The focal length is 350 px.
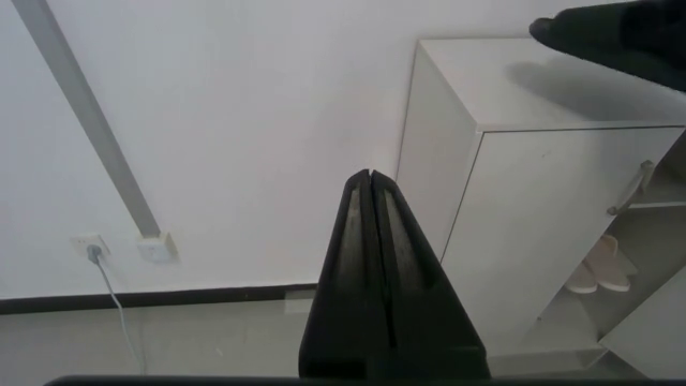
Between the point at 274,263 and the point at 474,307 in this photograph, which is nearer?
the point at 474,307

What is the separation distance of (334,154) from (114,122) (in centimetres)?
45.6

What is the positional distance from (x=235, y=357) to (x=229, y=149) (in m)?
0.649

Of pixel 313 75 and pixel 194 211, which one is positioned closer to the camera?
pixel 313 75

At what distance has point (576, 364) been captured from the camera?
3.371 feet

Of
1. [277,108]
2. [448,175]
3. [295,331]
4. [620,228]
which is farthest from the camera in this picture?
[295,331]

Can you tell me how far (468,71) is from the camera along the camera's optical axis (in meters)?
0.517

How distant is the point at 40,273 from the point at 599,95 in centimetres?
138.6

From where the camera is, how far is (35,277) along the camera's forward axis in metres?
1.020

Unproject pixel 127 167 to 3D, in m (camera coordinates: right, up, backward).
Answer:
(-0.478, 0.068, -0.769)

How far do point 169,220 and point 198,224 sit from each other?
0.231ft

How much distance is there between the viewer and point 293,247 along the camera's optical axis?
1.004 m

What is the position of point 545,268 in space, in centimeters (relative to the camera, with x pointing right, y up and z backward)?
(36.0, -12.5, -62.3)

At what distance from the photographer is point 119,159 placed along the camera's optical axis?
29.40 inches

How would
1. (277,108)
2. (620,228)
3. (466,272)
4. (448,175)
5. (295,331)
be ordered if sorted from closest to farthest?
(448,175) → (466,272) → (277,108) → (620,228) → (295,331)

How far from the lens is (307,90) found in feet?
2.250

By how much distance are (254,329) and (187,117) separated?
0.695 meters

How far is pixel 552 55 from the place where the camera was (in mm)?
565

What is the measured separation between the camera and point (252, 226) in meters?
0.932

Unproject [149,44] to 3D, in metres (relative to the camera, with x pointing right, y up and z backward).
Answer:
(-0.339, 0.269, -0.607)

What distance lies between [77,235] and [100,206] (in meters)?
0.142

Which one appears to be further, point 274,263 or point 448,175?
point 274,263

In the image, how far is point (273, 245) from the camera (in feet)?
3.249
